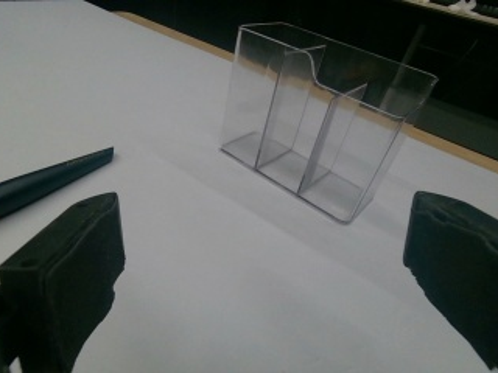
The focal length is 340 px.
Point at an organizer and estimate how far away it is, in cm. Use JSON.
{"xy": [324, 100], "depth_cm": 21.4}
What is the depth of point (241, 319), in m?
0.170
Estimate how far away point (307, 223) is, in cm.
23.8
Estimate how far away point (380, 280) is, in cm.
20.7
